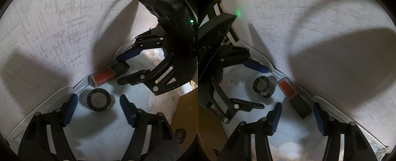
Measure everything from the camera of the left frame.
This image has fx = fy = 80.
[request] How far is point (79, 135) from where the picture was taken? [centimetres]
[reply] 11.5 centimetres.
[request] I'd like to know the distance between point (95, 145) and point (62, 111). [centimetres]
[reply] Just about 10.6 centimetres.
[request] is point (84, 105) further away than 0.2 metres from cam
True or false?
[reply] false
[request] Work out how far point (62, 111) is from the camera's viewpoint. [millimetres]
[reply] Around 72 millimetres.
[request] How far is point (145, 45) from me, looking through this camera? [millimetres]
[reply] 106 millimetres from the camera.
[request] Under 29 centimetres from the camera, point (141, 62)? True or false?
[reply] true
